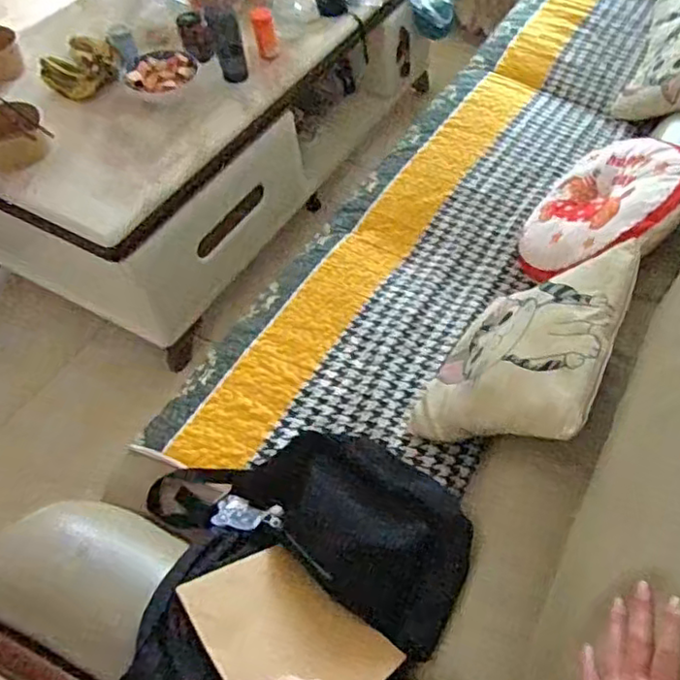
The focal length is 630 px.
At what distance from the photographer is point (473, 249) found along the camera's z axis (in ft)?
4.106

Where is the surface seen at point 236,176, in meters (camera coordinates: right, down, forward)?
(-0.220, -0.365, 1.422)

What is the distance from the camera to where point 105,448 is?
167.1 cm

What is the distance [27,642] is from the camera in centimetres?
83.9

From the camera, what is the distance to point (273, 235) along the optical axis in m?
1.628

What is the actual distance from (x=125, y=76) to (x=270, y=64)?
307 mm

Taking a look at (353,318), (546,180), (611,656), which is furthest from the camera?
(546,180)

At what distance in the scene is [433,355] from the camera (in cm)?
112.4

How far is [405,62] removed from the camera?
5.645 ft

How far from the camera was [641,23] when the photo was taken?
1478mm

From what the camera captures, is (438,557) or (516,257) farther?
(516,257)

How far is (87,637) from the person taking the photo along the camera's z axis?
2.696 ft

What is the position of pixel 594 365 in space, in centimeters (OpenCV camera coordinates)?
(35.4, 3.5, 82.7)

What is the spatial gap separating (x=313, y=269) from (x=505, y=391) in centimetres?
52.6

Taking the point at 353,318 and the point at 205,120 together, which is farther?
the point at 205,120

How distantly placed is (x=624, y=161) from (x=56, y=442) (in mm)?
1440

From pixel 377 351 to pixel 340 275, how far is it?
197 millimetres

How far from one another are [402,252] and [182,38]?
0.728 m

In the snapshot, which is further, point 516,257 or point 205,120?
point 205,120

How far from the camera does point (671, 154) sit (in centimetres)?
102.5

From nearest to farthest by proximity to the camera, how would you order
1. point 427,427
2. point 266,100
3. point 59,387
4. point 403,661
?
point 403,661
point 427,427
point 266,100
point 59,387

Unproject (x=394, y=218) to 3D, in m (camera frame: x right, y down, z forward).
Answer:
(0.120, -0.259, 1.314)

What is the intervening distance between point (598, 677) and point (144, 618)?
0.548 meters
